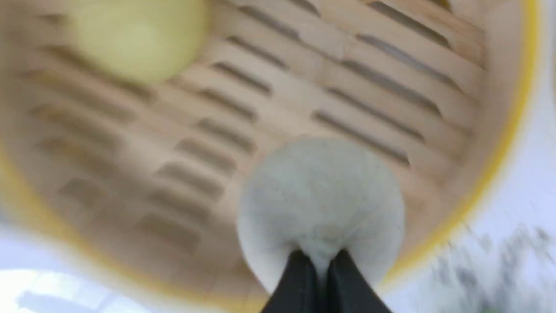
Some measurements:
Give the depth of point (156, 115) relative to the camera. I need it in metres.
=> 0.220 m
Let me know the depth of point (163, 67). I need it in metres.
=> 0.218 m
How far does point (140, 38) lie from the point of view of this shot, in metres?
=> 0.217 m
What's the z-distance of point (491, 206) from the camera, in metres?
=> 0.244 m
